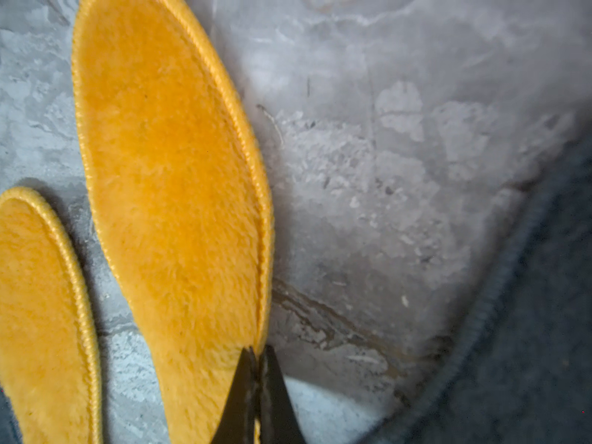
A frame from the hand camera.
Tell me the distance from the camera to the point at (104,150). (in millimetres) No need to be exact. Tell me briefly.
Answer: The camera is 90 mm from the point at (104,150).
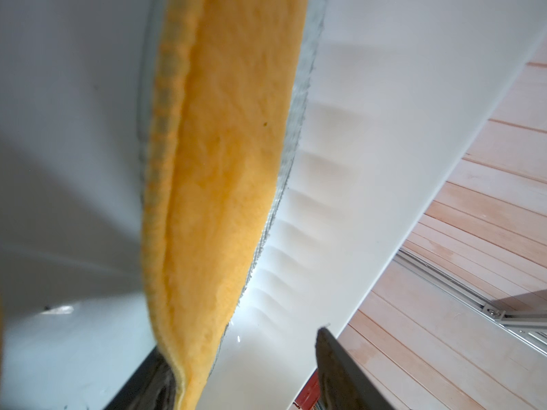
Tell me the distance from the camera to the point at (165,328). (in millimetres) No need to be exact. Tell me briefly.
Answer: The camera is 79 mm from the point at (165,328).
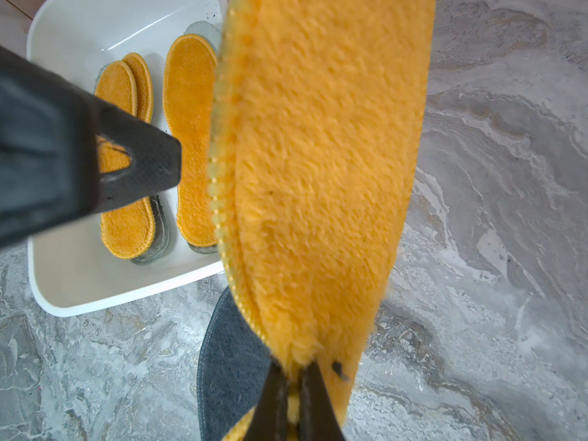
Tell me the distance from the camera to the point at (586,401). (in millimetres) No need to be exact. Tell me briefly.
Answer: The camera is 185 mm from the point at (586,401).
